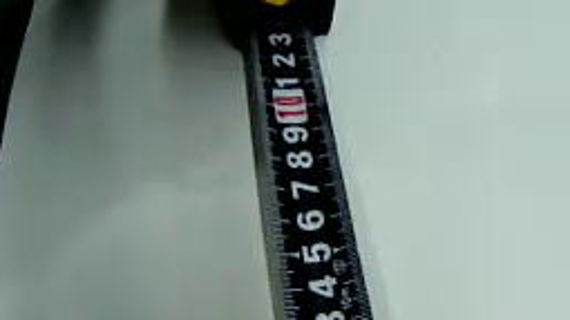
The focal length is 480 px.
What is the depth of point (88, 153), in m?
0.162
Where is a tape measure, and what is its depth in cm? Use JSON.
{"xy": [316, 274], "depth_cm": 12.6}
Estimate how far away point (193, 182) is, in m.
0.155
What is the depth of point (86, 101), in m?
0.172
